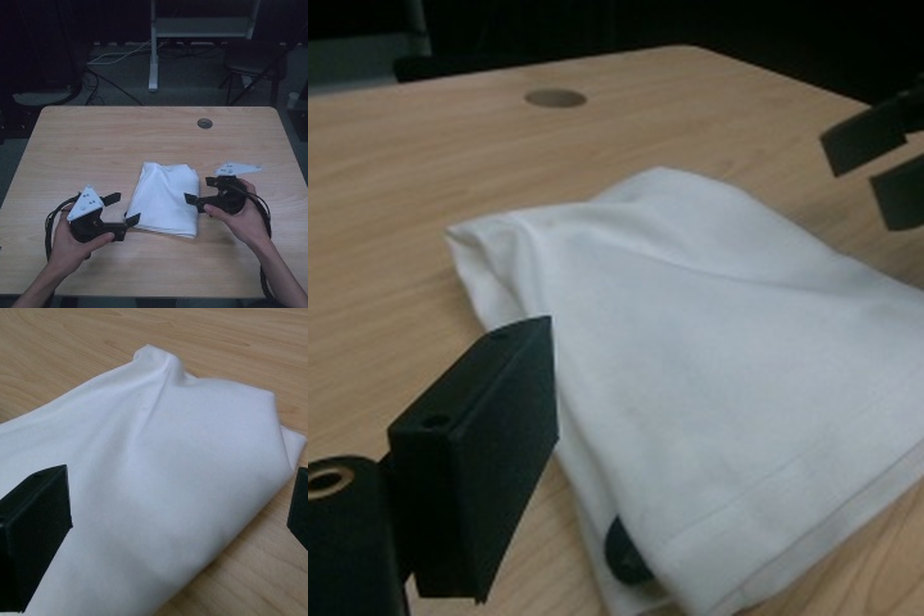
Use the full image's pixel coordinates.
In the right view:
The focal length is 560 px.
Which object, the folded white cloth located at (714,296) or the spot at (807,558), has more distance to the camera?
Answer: The folded white cloth located at (714,296).
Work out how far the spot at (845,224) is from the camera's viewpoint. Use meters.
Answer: 0.318 meters.
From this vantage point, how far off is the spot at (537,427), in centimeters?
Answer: 9.3 centimeters.
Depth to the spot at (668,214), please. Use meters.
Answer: 0.252 meters.
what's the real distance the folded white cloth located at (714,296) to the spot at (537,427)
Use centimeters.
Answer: 13.0 centimeters.
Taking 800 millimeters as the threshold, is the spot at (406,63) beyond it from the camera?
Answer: Yes.
